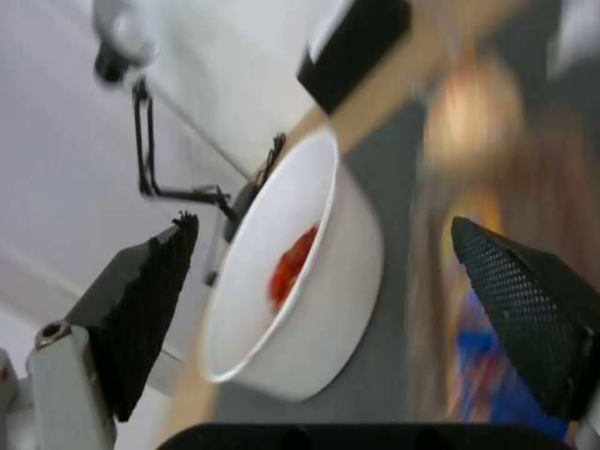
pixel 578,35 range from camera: 23.3 centimeters.
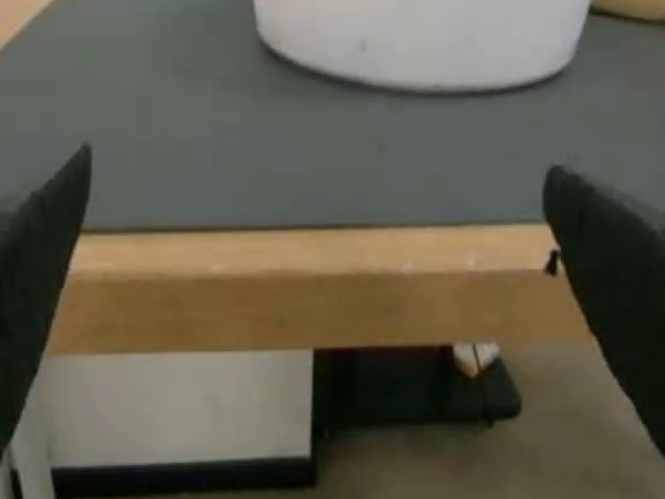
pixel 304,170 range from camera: 24.1 centimeters.
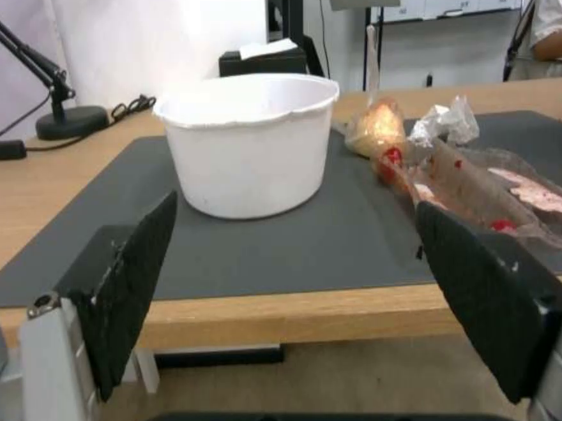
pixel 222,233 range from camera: 34.7 centimeters.
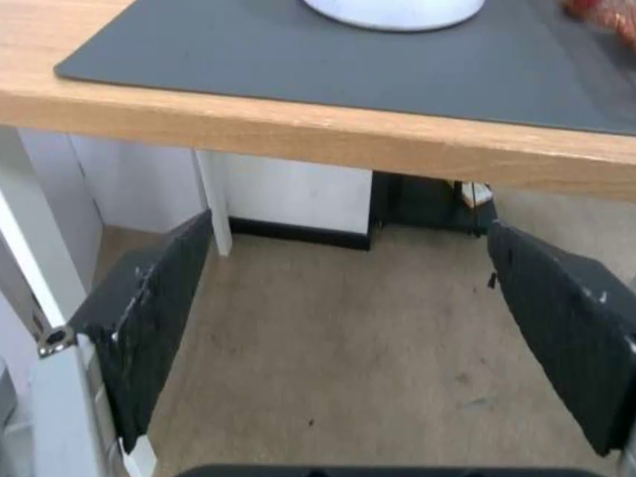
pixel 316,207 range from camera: 119.1 centimeters.
